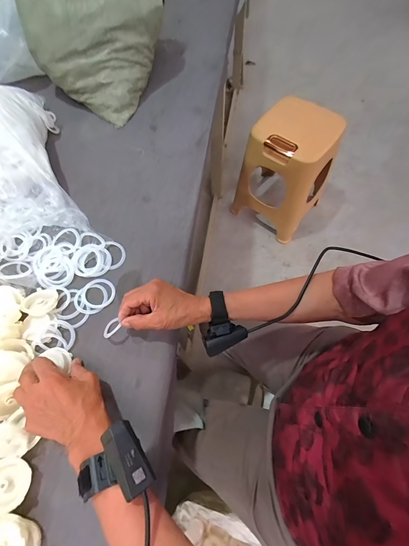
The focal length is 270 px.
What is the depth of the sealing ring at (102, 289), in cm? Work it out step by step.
Endpoints: (80, 295), (115, 295)
Actual size ~ 6.3 cm
Apparent size = 115 - 80 = 35 px
Distance = focal length * actual size / apparent size = 270 * 6.3 / 35 = 48.6 cm
